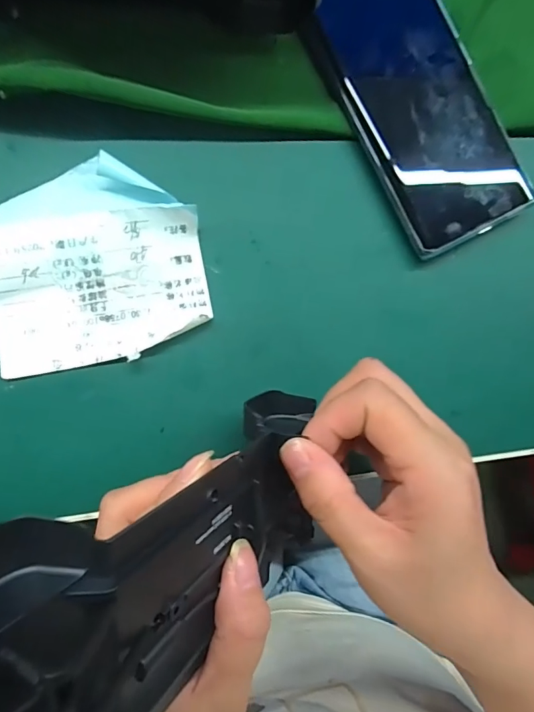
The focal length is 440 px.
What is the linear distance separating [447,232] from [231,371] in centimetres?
13.1

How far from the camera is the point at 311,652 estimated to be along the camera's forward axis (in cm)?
28.8

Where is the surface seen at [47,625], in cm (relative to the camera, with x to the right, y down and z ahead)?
(-4.5, 5.6, 8.5)

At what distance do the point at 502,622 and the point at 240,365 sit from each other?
0.150 m

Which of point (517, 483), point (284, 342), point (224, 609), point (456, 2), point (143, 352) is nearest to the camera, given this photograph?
point (224, 609)

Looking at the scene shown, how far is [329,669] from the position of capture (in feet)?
0.917

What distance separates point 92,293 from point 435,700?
0.329 m

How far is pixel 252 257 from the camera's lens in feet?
0.739

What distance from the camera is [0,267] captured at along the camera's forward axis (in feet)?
0.635

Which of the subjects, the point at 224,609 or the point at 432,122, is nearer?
the point at 224,609

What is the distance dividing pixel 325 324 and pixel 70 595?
0.172m

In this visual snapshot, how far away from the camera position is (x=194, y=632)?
0.129 meters

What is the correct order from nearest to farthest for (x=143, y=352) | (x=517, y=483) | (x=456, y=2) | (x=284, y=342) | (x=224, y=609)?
(x=224, y=609), (x=143, y=352), (x=284, y=342), (x=456, y=2), (x=517, y=483)

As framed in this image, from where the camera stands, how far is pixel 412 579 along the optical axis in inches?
5.87

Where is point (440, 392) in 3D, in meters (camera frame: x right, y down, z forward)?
(0.091, 0.020, 0.238)

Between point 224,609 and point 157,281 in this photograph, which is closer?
point 224,609

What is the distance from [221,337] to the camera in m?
0.217

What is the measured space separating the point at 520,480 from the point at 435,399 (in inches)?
35.22

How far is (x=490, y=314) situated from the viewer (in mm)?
247

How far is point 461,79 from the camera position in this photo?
245mm

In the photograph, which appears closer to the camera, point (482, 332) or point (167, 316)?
point (167, 316)

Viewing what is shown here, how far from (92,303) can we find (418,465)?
158mm

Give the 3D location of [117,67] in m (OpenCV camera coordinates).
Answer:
(-0.073, -0.138, 0.220)
